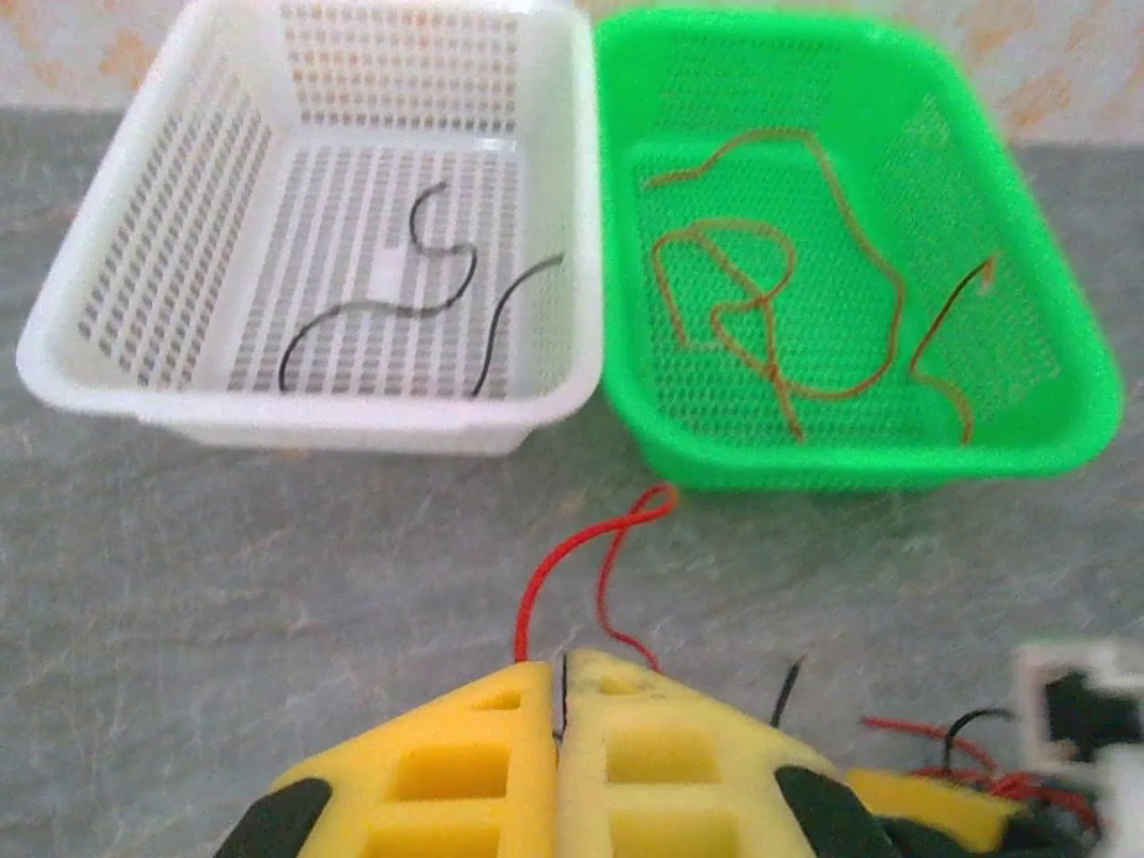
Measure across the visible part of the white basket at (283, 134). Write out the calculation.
Actual size ≈ 26.4 cm
Edges: (74, 227), (597, 227)
Size in pixels = 597 - 74 = 523 px
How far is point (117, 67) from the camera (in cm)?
52.5
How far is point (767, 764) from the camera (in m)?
0.063
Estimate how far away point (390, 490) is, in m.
0.403
